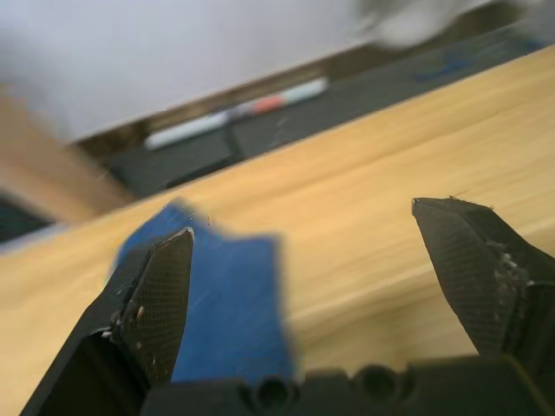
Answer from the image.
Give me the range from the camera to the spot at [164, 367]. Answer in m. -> 0.076
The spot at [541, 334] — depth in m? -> 0.062
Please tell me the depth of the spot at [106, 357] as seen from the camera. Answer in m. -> 0.063
